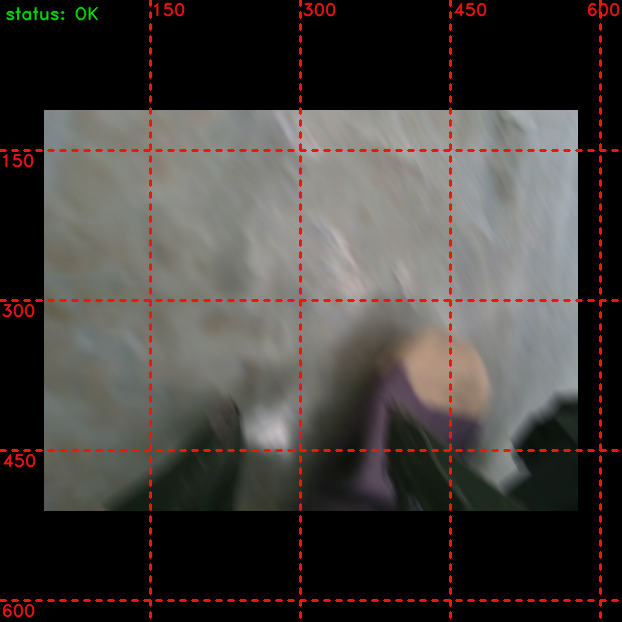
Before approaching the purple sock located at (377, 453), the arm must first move 2.3 centimeters right and 2.6 centimeters down.
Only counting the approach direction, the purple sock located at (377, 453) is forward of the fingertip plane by 1.1 centimeters.
